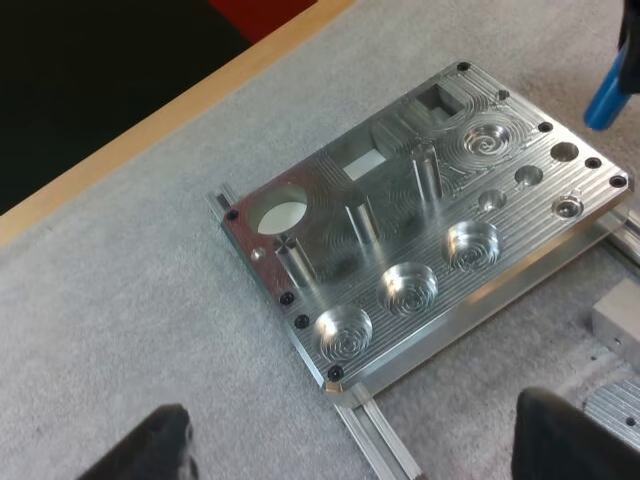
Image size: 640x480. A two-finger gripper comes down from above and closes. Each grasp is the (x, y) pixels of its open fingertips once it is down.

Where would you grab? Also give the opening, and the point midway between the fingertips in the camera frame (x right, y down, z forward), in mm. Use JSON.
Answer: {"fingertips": [[399, 183], [457, 172]], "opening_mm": 40, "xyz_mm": [67, -50, 423]}

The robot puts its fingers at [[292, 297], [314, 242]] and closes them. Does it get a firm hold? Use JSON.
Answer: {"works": true}

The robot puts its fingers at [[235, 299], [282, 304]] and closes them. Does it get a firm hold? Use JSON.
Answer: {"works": false, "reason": "misses"}

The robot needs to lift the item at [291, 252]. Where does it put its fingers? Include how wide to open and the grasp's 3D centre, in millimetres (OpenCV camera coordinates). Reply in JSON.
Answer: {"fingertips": [[274, 283], [323, 253]], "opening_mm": 38, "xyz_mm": [-22, 12, 414]}

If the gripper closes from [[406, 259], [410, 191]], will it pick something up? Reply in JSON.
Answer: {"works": false, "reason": "misses"}

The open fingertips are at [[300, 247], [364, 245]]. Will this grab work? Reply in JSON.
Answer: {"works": false, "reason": "slips"}

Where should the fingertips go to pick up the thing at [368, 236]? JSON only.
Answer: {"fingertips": [[340, 236], [391, 216]]}

